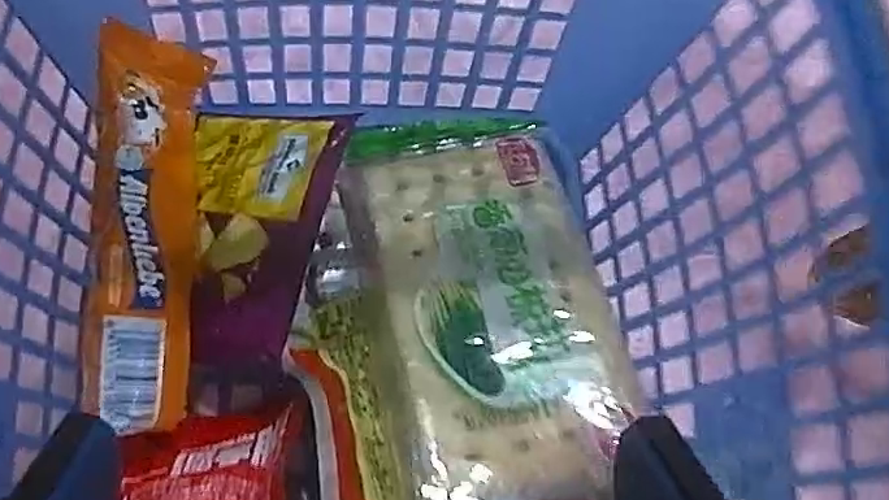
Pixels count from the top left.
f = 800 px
After spinning the image a half circle, would the orange tube-shaped snack lie left or right of centre?
Options: right | left
right
If the camera had to face the orange tube-shaped snack squarely, which way would it rotate, right or left?
Options: right | left
left
